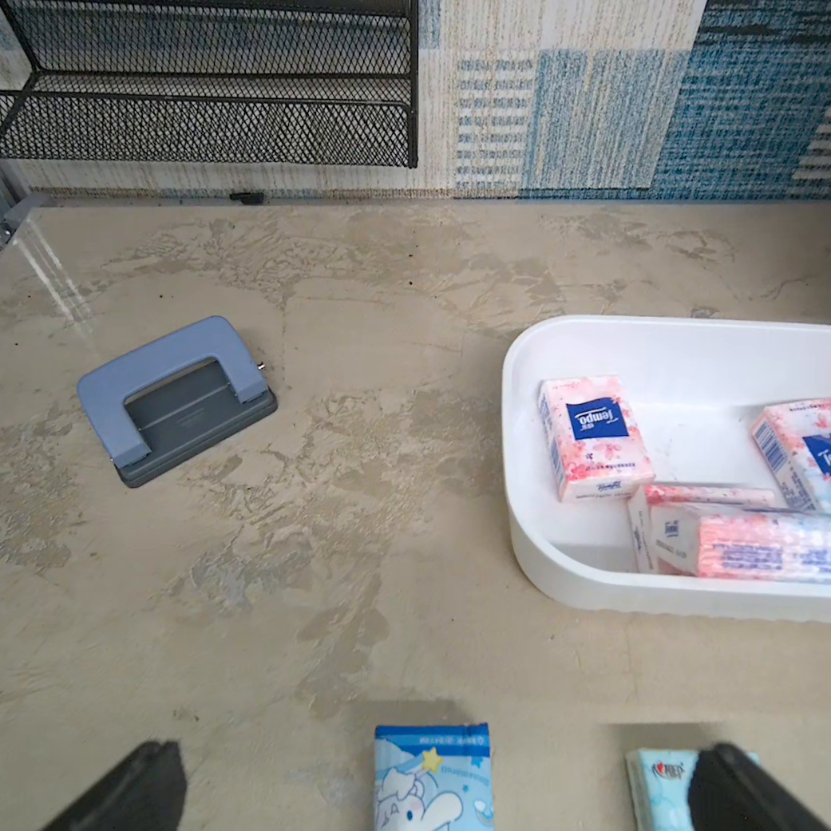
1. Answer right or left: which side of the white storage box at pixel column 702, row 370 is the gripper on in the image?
Left.
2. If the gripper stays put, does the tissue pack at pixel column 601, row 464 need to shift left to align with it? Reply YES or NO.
YES.
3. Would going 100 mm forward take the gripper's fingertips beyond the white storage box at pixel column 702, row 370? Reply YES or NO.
NO.
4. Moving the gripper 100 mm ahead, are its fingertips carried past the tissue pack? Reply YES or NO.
NO.
